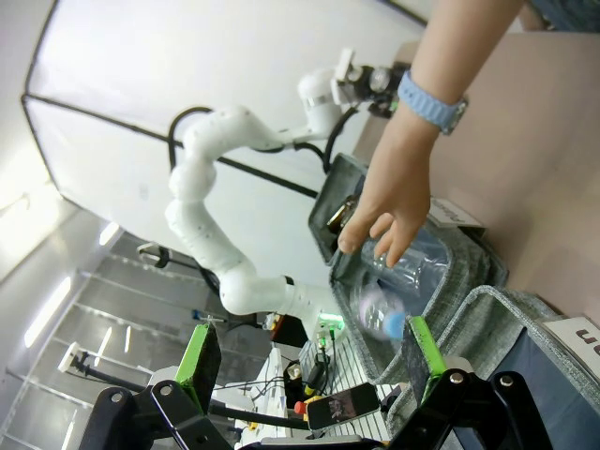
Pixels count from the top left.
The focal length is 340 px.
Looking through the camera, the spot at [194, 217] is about 34 inches away.
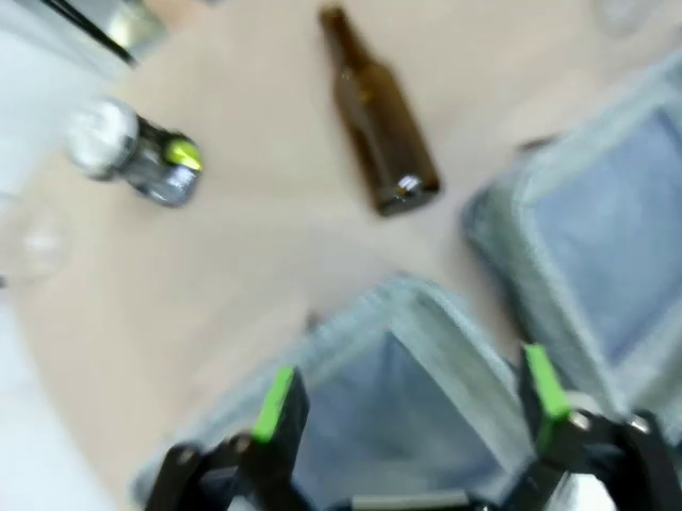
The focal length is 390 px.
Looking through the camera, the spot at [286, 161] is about 13 inches away.
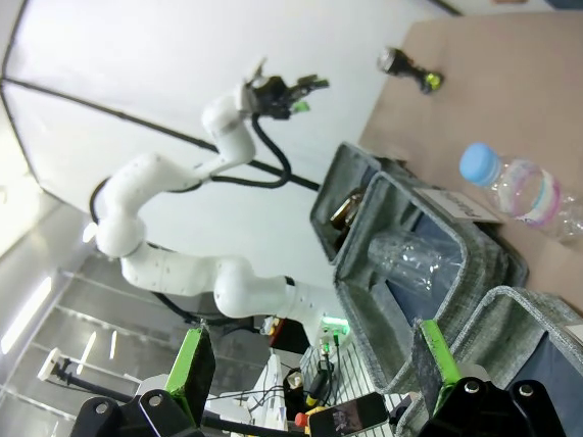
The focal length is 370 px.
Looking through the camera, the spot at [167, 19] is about 47 inches away.
